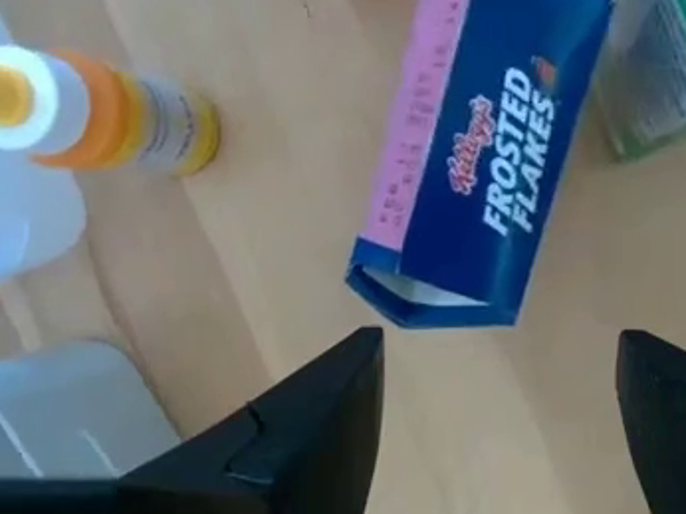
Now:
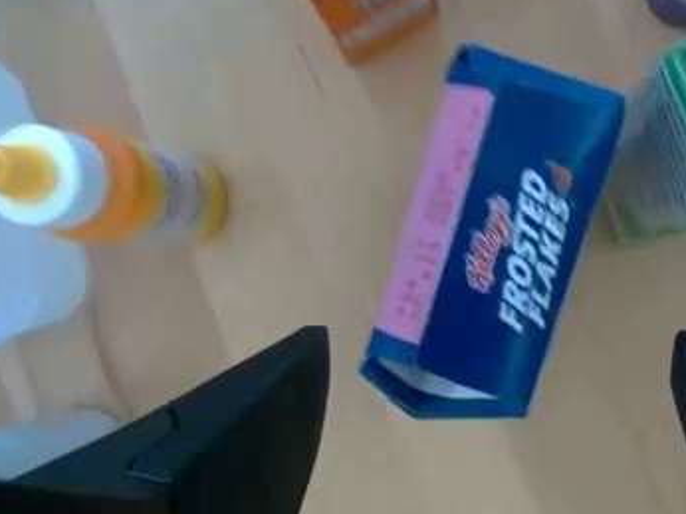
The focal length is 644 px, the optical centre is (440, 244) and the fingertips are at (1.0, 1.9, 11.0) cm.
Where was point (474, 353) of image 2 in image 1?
[460, 258]
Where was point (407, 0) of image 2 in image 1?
out of view
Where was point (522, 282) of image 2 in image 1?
[506, 184]
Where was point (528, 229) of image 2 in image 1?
[512, 129]
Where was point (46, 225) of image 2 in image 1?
[27, 150]
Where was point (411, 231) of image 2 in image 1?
[392, 137]
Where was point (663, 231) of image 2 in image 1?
[658, 138]
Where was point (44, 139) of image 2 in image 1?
[19, 61]
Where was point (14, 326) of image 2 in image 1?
[11, 256]
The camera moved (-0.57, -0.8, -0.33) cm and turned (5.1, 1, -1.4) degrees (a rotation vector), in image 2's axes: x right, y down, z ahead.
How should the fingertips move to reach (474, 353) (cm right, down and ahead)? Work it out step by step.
Same point in image 1: (460, 258)
Lens distortion: small
Without the rotation = (460, 258) rotated by (-5.1, -1, 1.4) degrees = (448, 316)
Shift in y = 316 - 353 = -37 px
Pixels from centre = 316 - 244 = 72 px
Depth = (focal length * move down - pixels from centre * move ahead) / shift = (644 * (-0.8) - 72 * (-0.33)) / (-37) = (-515.2 - (-23.76)) / (-37) = -491.44 / (-37) = 13.3 cm
Right of the camera = (x - centre x) * depth / focal length = (474 - 440) * 13.3 / 644 = 0.7 cm
Down from the camera = (y - centre y) * depth / focal length = (353 - 244) * 13.3 / 644 = 2.3 cm
From the fingertips = (right, down, depth) - fingertips = (0.7, 2.3, 13.3) - (1.0, 1.9, 11.0) = (-0.3, 0.4, 2.3) cm
Would the fingertips close on that exact spot? no
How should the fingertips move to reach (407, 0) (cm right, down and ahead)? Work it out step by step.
Same point in image 1: out of view, so can't triangulate
Depth: about 22.8 cm
Right of the camera = (x - centre x) * depth / focal length = (407 - 440) * 22.8 / 644 = -1.2 cm
Down from the camera = (y - centre y) * depth / focal length = (0 - 244) * 22.8 / 644 = -8.6 cm
From the fingertips = (right, down, depth) - fingertips = (-1.2, -8.6, 22.8) - (1.0, 1.9, 11.0) = (-2.2, -10.5, 11.8) cm
Would the fingertips close on that exact spot? no
